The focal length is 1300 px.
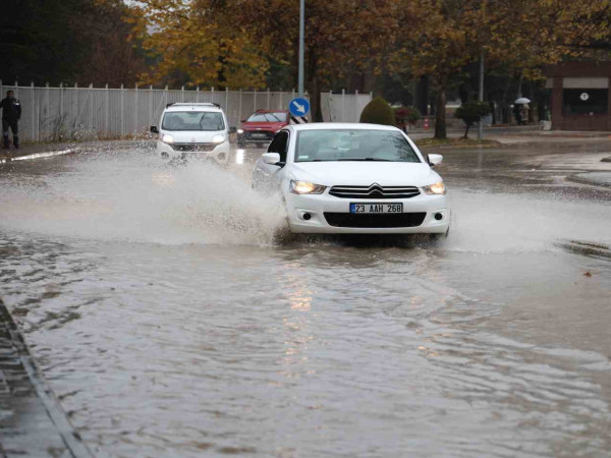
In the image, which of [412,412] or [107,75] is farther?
[107,75]

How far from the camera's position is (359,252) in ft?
44.7

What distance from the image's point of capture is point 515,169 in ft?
109

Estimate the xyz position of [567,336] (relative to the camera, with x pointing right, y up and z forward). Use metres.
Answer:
(1.76, -0.72, 8.73)

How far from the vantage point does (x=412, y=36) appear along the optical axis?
53.2m

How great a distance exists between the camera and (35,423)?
6017mm

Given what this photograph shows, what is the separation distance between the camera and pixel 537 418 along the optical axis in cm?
643

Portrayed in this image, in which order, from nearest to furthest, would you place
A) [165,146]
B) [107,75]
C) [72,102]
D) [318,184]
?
1. [318,184]
2. [165,146]
3. [72,102]
4. [107,75]

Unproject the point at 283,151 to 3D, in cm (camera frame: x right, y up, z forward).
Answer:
(-27, 96, 1604)

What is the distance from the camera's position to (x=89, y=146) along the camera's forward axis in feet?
148

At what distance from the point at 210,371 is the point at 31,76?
1757 inches

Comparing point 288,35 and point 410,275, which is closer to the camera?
point 410,275

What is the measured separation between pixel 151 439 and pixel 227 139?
25.5 meters

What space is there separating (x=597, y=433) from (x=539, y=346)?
2.23 meters

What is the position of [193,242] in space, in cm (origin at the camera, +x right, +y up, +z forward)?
(-123, -15, 1437)

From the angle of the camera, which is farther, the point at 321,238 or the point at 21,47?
the point at 21,47

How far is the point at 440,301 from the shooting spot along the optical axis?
403 inches

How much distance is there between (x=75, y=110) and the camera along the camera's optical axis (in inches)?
1959

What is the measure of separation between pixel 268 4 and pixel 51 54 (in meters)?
8.90

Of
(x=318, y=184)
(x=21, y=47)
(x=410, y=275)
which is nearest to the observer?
(x=410, y=275)

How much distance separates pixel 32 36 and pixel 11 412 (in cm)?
3716

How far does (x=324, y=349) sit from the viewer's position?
819cm

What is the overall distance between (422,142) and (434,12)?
545 centimetres
